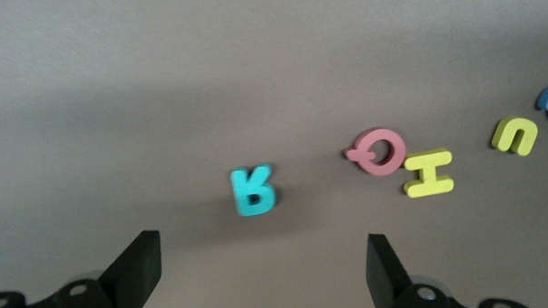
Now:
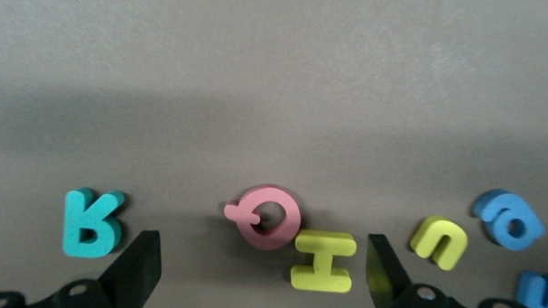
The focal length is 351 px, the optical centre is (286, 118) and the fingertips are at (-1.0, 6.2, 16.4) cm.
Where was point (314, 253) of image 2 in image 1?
[420, 169]
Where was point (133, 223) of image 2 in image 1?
[282, 183]
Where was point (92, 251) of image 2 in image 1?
[260, 209]
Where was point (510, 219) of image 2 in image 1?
out of view
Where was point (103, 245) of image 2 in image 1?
[266, 203]
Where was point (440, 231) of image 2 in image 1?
[513, 127]
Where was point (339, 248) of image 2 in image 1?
[439, 160]
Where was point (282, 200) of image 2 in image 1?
[387, 136]
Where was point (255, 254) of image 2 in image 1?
[376, 180]
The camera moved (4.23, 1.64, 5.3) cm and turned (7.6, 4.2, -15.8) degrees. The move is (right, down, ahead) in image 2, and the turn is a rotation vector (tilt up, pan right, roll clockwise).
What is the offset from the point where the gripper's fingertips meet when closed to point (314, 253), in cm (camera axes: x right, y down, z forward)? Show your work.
Match in image 1: (420, 169)
Lens distortion: small
Without the rotation = (420, 169) rotated by (-7.6, -4.2, 15.8) degrees = (370, 247)
Disparity in x = 370 - 314 = 56 px
Pixels from centre = 370 - 286 = 84 px
Depth = (focal length * move right - pixels from centre * move ahead) / disparity = (351 * 4.23 - 84 * 5.3) / 56 = (1484.73 - 445.2) / 56 = 1039.53 / 56 = 18.6 cm
Right of the camera = (x - centre x) * depth / focal length = (314 - 286) * 18.6 / 351 = 1.5 cm
Down from the camera = (y - centre y) * depth / focal length = (253 - 118) * 18.6 / 351 = 7.2 cm
From the fingertips = (right, down, depth) - fingertips = (1.5, 7.2, 18.6) - (-1.0, 6.2, 16.4) = (2.5, 1.0, 2.2) cm
Between the fingers? no
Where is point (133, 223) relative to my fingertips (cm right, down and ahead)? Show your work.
Match in image 1: (282, 183)
Lens distortion: small
Without the rotation = (282, 183) rotated by (-7.6, -4.2, 15.8) degrees = (231, 225)
Disparity in x = 231 - 133 = 98 px
Pixels from centre = 231 - 286 = -55 px
Depth = (focal length * move right - pixels from centre * move ahead) / disparity = (351 * 4.23 - (-55) * 5.3) / 98 = (1484.73 - (-291.5)) / 98 = 1776.23 / 98 = 18.1 cm
Right of the camera = (x - centre x) * depth / focal length = (133 - 286) * 18.1 / 351 = -7.9 cm
Down from the camera = (y - centre y) * depth / focal length = (223 - 118) * 18.1 / 351 = 5.4 cm
From the fingertips = (right, down, depth) - fingertips = (-7.9, 5.4, 18.1) - (-1.0, 6.2, 16.4) = (-6.9, -0.8, 1.7) cm
Between the fingers? no
